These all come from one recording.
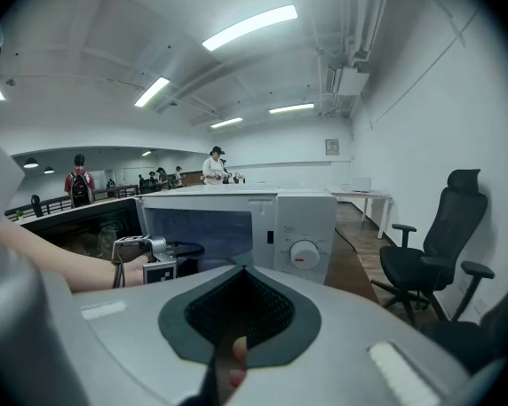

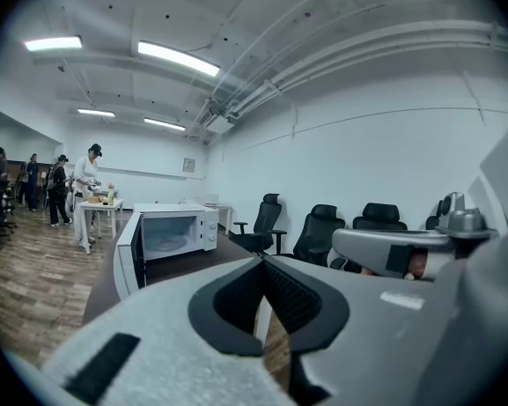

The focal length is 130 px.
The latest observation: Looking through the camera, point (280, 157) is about 2.1 m away.
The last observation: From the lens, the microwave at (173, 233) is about 0.8 m away.
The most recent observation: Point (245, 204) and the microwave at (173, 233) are 2.1 m apart.
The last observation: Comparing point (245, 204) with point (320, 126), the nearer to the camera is point (320, 126).
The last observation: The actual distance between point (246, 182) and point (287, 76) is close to 2.1 m.
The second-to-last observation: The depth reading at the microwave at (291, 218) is 0.2 m.
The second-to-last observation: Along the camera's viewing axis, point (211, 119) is 4.2 m out.
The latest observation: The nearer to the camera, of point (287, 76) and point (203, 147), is point (287, 76).
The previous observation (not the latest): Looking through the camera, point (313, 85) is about 2.6 m away.
